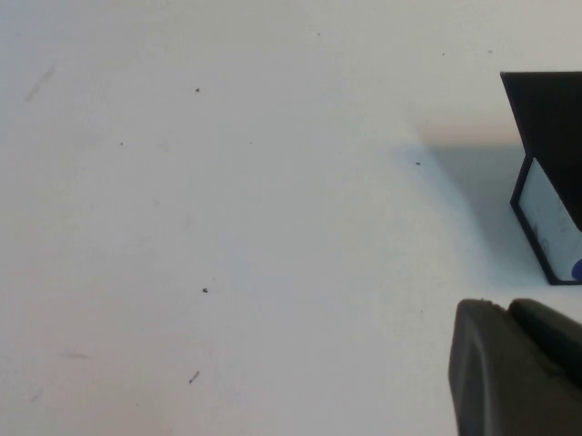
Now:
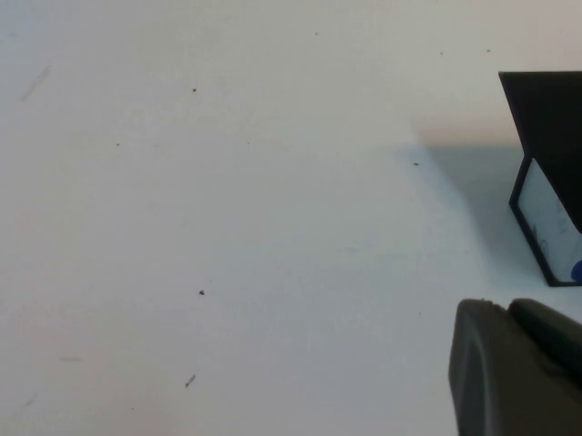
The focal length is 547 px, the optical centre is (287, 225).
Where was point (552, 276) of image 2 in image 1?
[553, 275]
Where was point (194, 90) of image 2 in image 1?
[197, 90]
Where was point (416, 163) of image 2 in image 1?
[417, 163]
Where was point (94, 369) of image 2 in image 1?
[97, 366]
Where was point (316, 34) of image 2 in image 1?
[318, 33]
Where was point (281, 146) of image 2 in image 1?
[283, 145]
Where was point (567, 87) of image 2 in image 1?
[568, 87]
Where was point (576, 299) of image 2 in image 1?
[577, 298]
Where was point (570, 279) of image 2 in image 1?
[571, 278]
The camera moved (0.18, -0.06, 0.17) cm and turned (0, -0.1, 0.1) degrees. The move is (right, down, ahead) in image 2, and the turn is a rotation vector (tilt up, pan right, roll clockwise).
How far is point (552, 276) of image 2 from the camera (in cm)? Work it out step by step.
Same point in image 1: (553, 275)
Lens distortion: small
Without the rotation = (553, 275) rotated by (0, 0.1, -0.1) degrees = (554, 275)
Parallax in x = 554 - 552 = 2 px, too small to triangulate
Depth ≈ 30.3 cm
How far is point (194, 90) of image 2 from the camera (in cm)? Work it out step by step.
Same point in image 1: (197, 90)
Lens distortion: small
Without the rotation = (197, 90) rotated by (0, 0.1, -0.1) degrees = (198, 90)
Parallax in x = 198 - 194 = 4 px, too small to triangulate
Depth ≈ 47.7 cm
